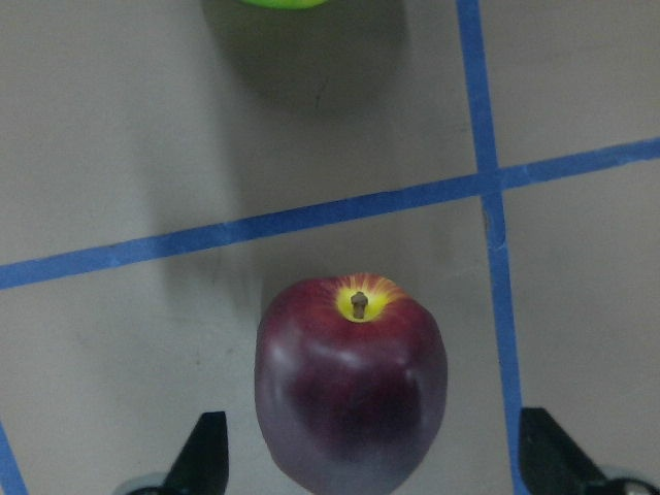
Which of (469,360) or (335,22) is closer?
(335,22)

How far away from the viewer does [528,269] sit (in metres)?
0.193

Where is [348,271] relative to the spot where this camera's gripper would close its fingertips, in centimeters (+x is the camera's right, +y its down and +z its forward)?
(-0.7, -4.9, 2.0)

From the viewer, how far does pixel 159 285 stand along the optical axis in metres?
0.172

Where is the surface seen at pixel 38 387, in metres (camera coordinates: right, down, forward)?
(-0.108, 0.051, 0.173)

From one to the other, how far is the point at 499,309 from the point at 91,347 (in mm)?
159

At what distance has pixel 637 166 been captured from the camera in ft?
0.624

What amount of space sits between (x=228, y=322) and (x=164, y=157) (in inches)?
2.50

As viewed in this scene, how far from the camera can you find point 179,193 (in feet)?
0.547

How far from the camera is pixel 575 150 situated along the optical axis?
185mm

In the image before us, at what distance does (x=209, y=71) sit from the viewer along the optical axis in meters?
0.159

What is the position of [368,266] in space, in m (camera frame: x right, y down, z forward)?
(0.013, 0.008, 0.182)

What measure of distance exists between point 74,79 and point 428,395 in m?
0.155

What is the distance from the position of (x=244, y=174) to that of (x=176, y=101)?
0.033 meters

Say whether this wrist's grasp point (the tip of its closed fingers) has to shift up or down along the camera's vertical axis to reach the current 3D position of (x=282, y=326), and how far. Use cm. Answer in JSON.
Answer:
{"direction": "up", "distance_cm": 3.1}

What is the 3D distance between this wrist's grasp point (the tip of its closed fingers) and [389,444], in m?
0.012

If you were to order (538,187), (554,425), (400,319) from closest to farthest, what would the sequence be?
(554,425), (400,319), (538,187)

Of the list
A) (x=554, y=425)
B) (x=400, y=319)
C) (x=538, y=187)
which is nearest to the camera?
(x=554, y=425)

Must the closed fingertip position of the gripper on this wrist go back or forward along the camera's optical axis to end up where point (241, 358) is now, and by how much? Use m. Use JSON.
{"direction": "forward", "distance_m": 0.021}

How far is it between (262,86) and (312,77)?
0.70 inches

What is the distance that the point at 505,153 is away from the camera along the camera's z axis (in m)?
0.182

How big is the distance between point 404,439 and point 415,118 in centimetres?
11.1

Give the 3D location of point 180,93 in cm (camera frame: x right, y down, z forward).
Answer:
(-5.1, -5.1, 15.9)

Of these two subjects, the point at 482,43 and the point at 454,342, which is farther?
the point at 454,342

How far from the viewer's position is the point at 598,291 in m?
0.201

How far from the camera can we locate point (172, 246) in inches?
6.76

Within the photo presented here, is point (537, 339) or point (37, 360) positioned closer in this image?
point (37, 360)
